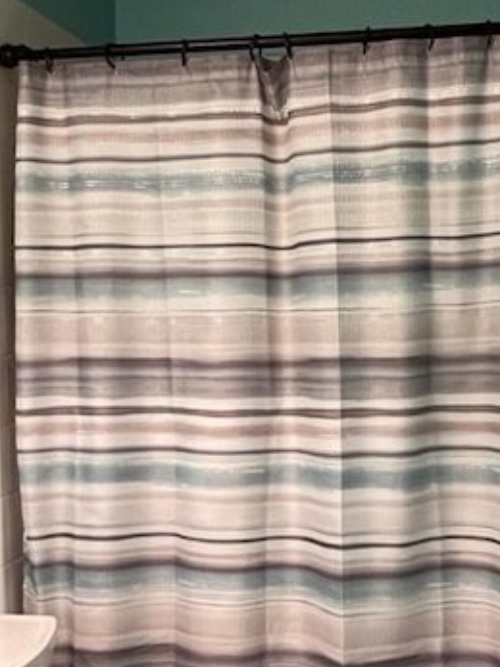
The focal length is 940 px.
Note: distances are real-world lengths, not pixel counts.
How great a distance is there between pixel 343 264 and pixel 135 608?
0.85 meters

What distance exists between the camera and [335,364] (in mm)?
1866

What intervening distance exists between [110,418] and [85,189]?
1.56 feet

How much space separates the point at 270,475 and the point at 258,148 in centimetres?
66

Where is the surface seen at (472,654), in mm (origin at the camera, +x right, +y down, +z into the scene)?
(449, 649, 1849)

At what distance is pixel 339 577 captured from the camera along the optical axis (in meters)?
1.87

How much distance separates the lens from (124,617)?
2009 mm

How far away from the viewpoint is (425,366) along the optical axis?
6.03 ft

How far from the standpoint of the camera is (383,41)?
1843 mm

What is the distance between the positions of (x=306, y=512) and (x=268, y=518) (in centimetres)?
9

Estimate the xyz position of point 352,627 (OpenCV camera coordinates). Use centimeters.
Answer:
(21, 60, 187)

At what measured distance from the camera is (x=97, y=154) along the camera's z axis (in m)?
1.99

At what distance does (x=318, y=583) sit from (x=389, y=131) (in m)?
0.92

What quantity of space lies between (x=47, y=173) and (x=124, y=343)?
1.27 ft

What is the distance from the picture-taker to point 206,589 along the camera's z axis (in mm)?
1956

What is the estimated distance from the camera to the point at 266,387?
75.8 inches

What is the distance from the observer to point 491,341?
1.80 m

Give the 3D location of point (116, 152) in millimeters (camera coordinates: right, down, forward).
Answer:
(-269, -367, 1980)
